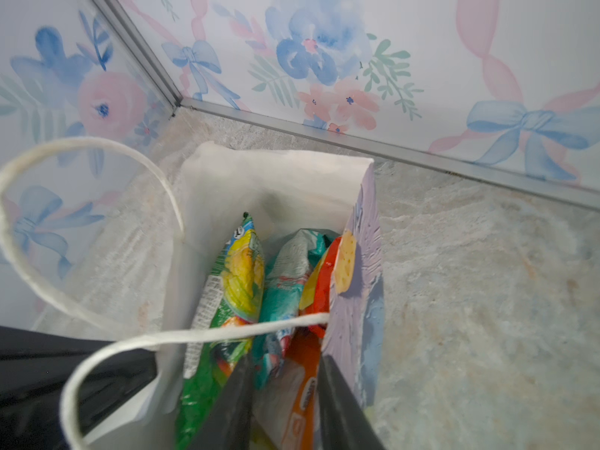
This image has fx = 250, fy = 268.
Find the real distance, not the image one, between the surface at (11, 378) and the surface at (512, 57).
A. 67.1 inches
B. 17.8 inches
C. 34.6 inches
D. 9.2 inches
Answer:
B
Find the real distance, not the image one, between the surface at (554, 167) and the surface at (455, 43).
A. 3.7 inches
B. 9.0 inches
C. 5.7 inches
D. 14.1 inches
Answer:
B
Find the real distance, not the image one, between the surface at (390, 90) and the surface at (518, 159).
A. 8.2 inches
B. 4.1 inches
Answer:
A
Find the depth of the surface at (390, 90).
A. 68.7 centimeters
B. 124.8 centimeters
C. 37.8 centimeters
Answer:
C
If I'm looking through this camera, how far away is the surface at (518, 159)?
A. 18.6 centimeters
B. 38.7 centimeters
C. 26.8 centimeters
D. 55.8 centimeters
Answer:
B
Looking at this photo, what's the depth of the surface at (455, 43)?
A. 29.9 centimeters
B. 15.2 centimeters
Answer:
A
